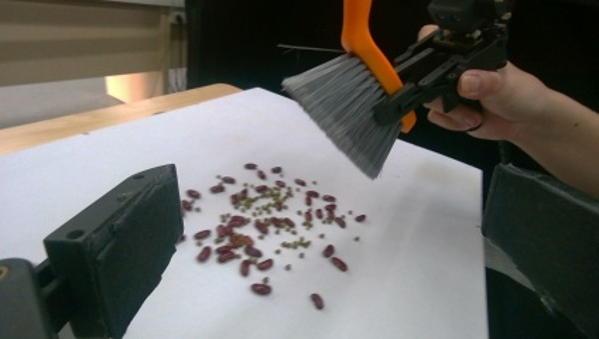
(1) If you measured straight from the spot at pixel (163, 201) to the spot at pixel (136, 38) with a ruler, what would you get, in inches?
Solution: 70.3 in.
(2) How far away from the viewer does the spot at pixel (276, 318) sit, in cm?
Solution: 23.1 cm.
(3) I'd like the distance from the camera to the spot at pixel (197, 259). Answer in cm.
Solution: 26.4 cm.
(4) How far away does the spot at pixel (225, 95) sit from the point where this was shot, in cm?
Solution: 67.2 cm.
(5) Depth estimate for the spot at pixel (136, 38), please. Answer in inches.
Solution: 60.5 in.
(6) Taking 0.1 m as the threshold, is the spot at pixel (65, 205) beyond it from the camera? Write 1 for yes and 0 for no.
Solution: 1
